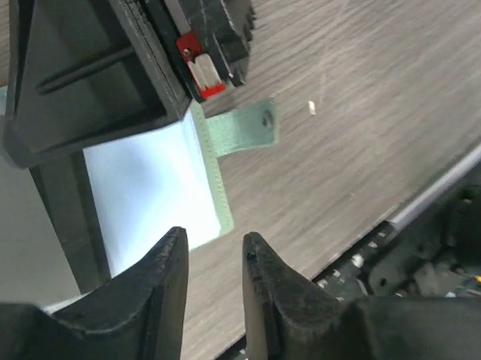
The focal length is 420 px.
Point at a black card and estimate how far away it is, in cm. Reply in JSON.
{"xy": [69, 225], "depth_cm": 18.7}
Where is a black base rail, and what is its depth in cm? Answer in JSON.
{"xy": [430, 236], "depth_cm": 29.9}
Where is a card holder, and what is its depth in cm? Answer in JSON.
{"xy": [241, 125], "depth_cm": 22.2}
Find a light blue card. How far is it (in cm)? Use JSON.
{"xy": [148, 188], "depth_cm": 20.7}
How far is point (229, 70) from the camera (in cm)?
11.3
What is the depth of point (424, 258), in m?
0.299
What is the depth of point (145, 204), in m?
0.208
